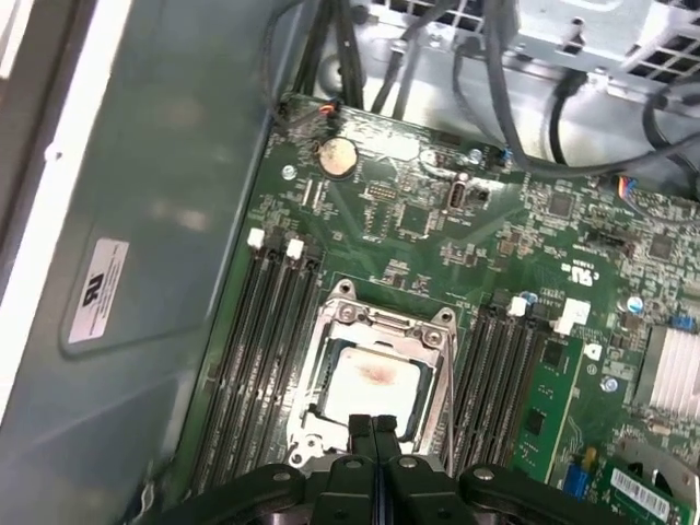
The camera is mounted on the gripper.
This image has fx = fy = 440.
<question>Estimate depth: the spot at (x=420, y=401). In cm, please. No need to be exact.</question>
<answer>Depth: 22 cm.</answer>
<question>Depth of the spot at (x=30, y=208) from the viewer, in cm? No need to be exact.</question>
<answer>The depth is 9 cm.</answer>
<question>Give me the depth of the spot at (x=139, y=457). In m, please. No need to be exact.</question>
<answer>The depth is 0.20 m.</answer>
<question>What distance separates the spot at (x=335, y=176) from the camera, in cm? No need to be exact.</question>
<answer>Looks like 23 cm.</answer>
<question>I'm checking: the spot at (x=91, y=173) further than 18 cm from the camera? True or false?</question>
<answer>false</answer>
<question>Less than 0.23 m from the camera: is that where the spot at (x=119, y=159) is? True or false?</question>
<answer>true</answer>
